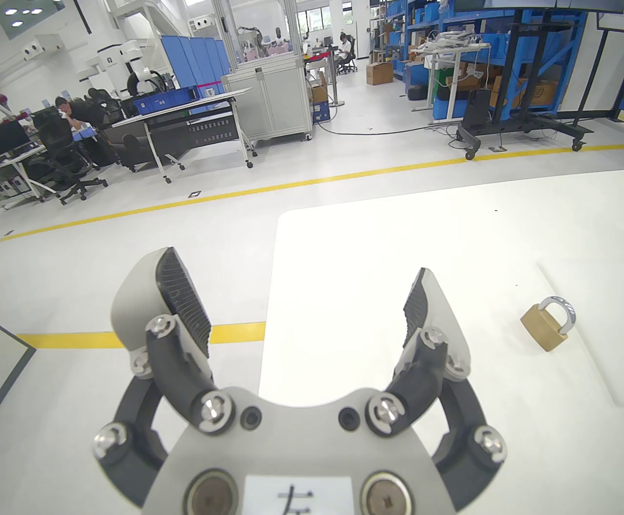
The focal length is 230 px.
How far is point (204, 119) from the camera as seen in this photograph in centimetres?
250.5

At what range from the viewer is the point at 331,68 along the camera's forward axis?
4442 mm

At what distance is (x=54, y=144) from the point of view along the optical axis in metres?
2.603

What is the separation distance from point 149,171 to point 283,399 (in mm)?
3866

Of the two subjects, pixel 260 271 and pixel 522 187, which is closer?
pixel 522 187

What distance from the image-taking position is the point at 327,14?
18.372ft

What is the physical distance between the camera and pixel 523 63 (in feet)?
6.421

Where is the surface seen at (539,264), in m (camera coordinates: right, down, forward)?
(0.342, 0.009, 0.315)

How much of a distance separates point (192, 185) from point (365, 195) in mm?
1878

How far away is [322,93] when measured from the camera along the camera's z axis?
10.869ft

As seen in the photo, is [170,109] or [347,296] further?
[170,109]

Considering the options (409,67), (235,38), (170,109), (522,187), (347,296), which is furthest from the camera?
(409,67)

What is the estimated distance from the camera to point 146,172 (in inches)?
124.93

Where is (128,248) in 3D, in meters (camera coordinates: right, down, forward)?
(-1.444, -0.076, 1.872)

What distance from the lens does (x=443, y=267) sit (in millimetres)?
340

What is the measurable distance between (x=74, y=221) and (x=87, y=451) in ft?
8.596

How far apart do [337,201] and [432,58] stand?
287.2 cm
